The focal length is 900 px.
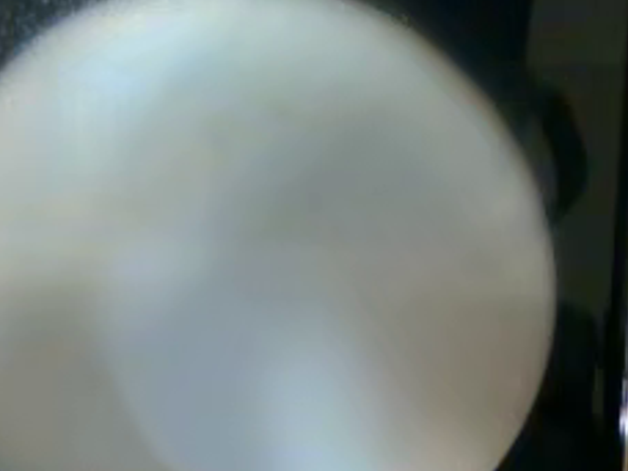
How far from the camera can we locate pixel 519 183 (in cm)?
8.3

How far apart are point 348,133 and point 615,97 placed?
0.03 meters

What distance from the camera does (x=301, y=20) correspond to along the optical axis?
80 millimetres

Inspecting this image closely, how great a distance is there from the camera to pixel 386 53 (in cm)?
8.1

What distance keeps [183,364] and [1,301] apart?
0.02 metres

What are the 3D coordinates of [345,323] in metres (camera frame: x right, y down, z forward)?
(0.003, 0.008, 0.083)

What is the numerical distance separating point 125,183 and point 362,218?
0.02 metres

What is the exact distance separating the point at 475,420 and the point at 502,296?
0.01 metres

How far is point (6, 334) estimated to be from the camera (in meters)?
0.08

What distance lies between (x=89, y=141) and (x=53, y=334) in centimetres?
1.9

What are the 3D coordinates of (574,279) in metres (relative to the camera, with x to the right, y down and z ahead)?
(0.025, 0.004, 0.087)

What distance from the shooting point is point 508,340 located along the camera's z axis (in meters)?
0.09

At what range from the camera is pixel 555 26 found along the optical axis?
3.21 inches

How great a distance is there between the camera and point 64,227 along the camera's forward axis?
0.08m

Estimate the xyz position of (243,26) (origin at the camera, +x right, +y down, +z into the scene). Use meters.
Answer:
(-0.006, -0.018, 0.080)

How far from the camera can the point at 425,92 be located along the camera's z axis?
0.266 feet

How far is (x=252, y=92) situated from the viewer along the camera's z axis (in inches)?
3.14
